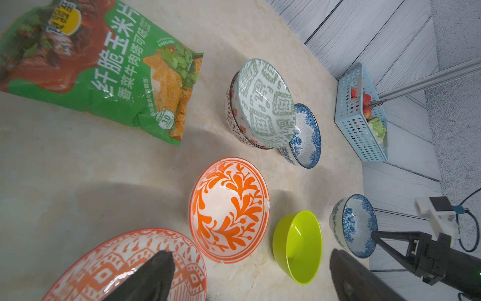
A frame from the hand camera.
From the wrist cam's viewpoint, getting the tool on the green snack packet @ (87, 58) means going up.
The fingertips would draw even with the green snack packet @ (87, 58) after a forward move of 102 millimeters.
Along the tool axis, the blue bowl @ (301, 153) sits beyond the tool tip by 255 millimeters.
The lateral correction needed for the orange-patterned bowl @ (229, 200) is to the left.
